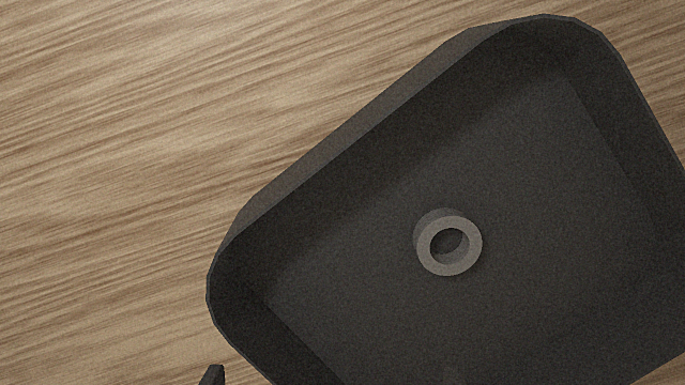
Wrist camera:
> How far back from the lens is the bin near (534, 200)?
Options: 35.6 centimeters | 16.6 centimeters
35.6 centimeters
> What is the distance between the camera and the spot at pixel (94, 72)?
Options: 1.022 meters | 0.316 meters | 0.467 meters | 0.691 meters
0.316 meters
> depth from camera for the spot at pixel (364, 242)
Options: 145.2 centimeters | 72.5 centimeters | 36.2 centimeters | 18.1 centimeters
36.2 centimeters
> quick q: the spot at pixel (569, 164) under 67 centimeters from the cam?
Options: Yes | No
Yes
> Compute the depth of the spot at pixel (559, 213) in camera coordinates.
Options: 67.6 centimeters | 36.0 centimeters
36.0 centimeters
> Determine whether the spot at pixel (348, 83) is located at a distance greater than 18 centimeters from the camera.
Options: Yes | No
Yes
